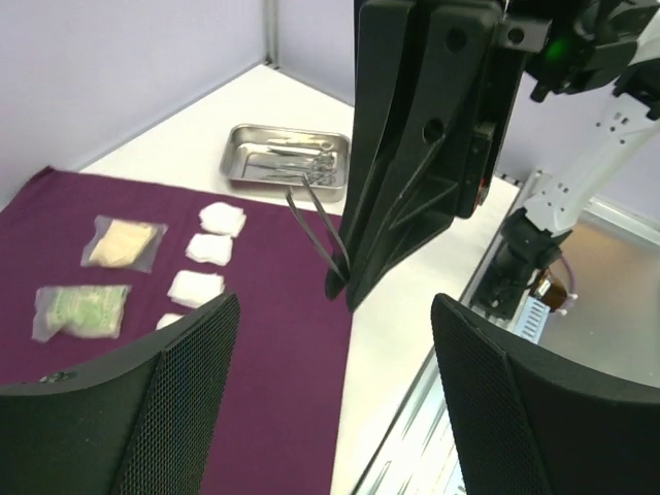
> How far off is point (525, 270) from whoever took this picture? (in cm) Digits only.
64.2
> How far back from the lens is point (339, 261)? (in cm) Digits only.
17.2
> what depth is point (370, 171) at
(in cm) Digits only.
17.1
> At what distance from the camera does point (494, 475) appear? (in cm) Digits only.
9.2
